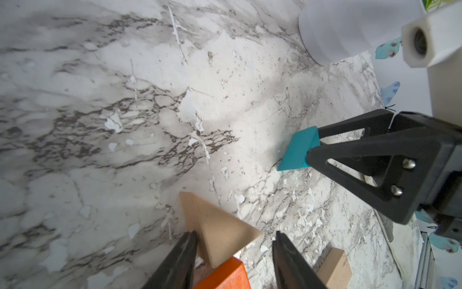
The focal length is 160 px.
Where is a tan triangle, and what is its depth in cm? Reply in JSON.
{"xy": [225, 234], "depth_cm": 9.4}
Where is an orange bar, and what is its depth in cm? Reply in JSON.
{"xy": [228, 277], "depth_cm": 10.2}
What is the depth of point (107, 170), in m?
0.092
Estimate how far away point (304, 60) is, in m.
0.246
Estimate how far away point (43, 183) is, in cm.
7.7
